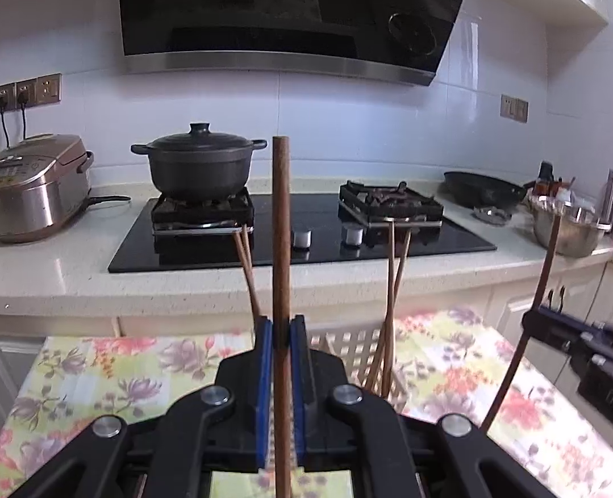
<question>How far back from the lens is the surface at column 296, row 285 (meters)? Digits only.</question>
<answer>0.54</answer>
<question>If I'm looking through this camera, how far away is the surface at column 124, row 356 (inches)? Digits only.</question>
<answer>19</answer>
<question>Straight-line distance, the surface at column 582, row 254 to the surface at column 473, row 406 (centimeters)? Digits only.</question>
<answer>60</answer>
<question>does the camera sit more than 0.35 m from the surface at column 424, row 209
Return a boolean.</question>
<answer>true</answer>
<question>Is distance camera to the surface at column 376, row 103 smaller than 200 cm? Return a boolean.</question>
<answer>true</answer>
